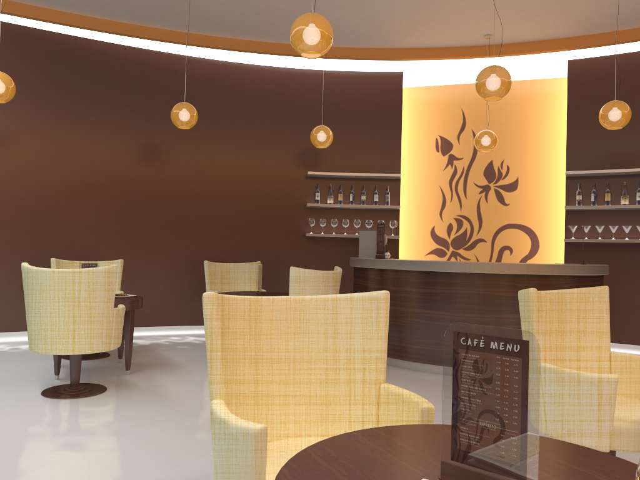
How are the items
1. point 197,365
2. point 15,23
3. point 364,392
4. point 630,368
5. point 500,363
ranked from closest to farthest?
point 500,363
point 364,392
point 630,368
point 197,365
point 15,23

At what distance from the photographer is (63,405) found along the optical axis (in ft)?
13.1

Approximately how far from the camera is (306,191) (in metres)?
8.00

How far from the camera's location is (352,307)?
7.04 feet

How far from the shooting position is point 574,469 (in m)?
1.26

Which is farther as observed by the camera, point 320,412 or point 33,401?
point 33,401

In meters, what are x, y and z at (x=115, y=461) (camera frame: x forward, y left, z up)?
(2.99, 1.10, -1.19)

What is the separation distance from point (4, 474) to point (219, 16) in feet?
18.4

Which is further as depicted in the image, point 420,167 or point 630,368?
point 420,167

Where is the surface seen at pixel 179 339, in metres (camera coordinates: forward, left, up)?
(7.01, 1.78, -1.26)

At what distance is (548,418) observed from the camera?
2.50 metres

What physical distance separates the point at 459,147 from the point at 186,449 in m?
6.60

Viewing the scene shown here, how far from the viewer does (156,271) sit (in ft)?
24.3

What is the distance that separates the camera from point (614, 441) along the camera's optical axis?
2354mm

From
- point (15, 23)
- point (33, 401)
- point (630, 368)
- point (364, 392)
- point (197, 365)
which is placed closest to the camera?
point (364, 392)

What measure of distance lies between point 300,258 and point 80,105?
3.52 meters

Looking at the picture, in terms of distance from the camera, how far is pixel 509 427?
1.11 meters

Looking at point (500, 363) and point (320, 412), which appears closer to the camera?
point (500, 363)

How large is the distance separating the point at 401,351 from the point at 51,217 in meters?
4.55

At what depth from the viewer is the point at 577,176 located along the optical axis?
7288 mm

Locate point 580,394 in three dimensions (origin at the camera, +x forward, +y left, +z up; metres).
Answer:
(2.37, -1.11, -0.66)

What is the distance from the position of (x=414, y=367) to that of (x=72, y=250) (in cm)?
444

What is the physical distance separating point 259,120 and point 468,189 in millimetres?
3307
